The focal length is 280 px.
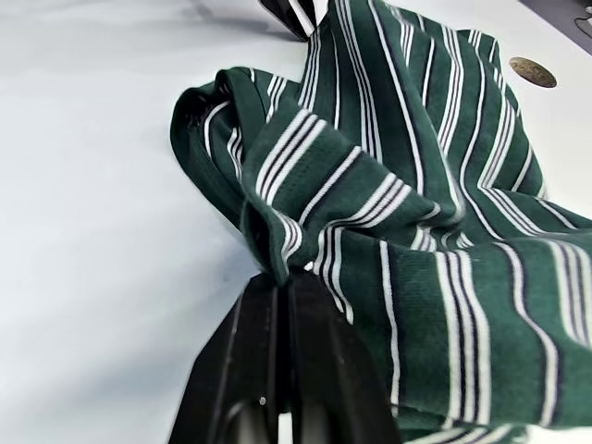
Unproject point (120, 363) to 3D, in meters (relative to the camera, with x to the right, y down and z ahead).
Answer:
(-0.072, 0.051, 0.118)

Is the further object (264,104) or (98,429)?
(264,104)

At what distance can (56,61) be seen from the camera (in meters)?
0.196

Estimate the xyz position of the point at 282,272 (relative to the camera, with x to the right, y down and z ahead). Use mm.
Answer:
(-3, 9, 81)

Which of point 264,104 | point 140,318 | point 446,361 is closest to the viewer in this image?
point 446,361

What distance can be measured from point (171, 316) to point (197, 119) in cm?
11.2

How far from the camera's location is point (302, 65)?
0.223 meters

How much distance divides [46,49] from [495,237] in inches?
12.65

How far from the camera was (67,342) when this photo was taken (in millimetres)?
119

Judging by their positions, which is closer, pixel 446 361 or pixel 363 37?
pixel 446 361

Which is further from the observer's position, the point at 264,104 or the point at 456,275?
the point at 264,104

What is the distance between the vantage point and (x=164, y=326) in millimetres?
126

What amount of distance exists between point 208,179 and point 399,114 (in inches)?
4.38

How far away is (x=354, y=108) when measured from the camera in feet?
0.578

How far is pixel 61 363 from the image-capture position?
0.379 ft

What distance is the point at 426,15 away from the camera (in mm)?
298

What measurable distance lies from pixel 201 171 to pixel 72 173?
0.071 metres

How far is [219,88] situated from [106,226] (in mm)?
100

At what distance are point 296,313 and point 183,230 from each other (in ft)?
0.331

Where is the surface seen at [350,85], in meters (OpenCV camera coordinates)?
(0.037, -0.100, 0.181)

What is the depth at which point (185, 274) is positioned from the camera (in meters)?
0.137

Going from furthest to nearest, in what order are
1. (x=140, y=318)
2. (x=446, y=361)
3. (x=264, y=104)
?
(x=264, y=104) → (x=140, y=318) → (x=446, y=361)

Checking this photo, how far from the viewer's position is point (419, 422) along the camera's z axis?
89 mm
